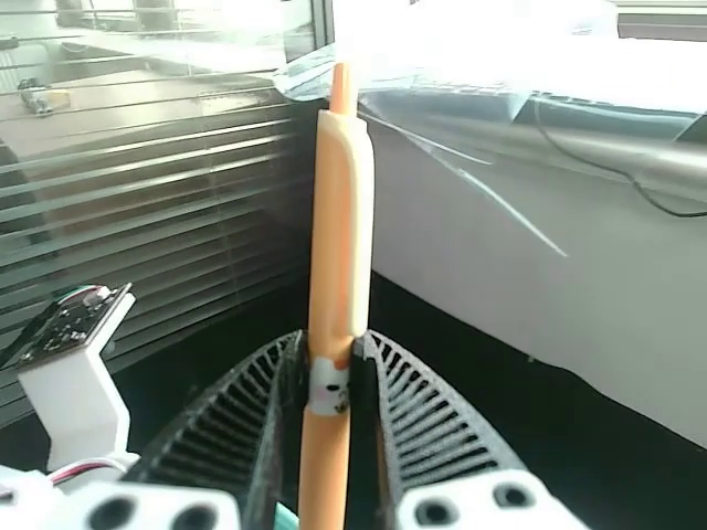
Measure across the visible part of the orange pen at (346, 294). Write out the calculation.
Real size ~ 1.6 cm
Edge pixels: (309, 293), (368, 296)
Apparent size = sqrt((368 - 309)**2 + (296 - 293)**2) = 59 px
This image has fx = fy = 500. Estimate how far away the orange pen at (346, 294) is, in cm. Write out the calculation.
Distance = focal length * real size / apparent size = 500 * 1.6 / 59 = 13.6 cm
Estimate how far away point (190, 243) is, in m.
0.760
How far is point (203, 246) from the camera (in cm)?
77.5
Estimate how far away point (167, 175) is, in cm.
69.9
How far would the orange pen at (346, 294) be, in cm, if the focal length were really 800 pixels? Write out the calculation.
Distance = focal length * real size / apparent size = 800 * 1.6 / 59 = 21.7 cm
